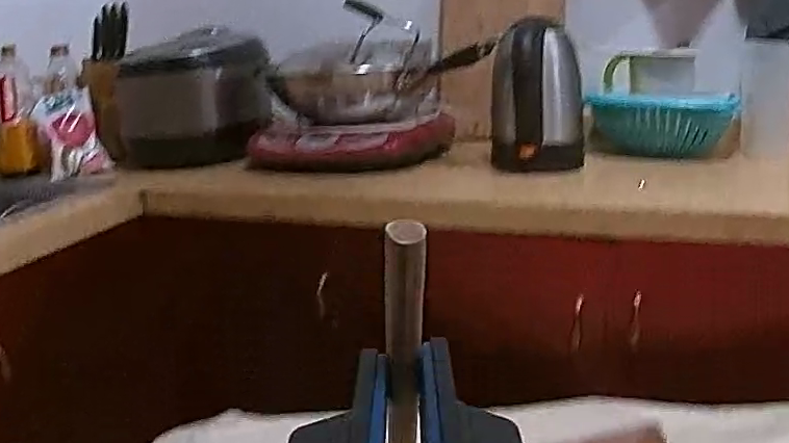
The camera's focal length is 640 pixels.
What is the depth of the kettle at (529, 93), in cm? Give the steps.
Physical size ≈ 13.6 cm
Edges: (492, 93), (581, 93)
Size in pixels = 581 - 492 = 89 px
Depth = focal length * physical size / size in pixels = 640 * 13.6 / 89 = 97.8 cm
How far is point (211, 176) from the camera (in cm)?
104.1
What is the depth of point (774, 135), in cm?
98.5
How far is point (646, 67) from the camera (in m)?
1.048
